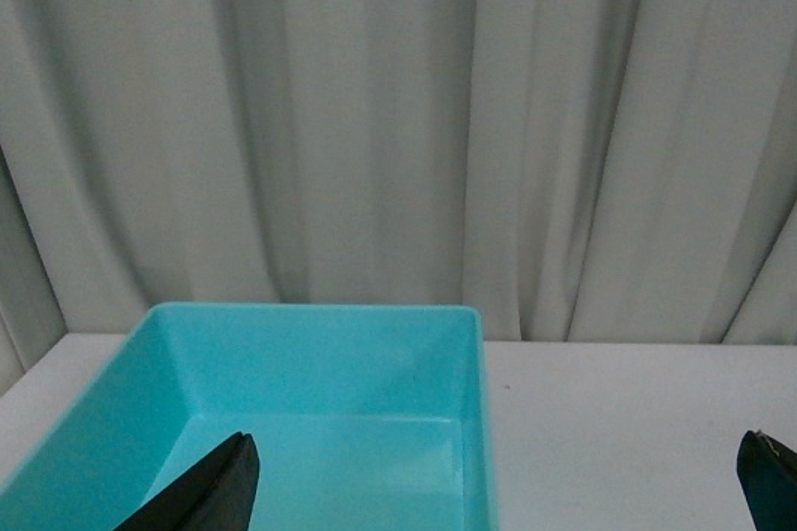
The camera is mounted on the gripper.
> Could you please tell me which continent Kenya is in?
Kenya is in Africa.
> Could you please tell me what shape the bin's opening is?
Rectangular, with rounded corners
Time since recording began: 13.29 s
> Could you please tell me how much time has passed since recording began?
13.29 seconds have passed since recording began.
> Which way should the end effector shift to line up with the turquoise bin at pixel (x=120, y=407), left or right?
Left
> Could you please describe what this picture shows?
An open, empty-looking turquoise bin sits on a white surface in front of a pale grey curtain, with dark gripper fingers at the bottom of the view.
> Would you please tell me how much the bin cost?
The photo can't tell me that.
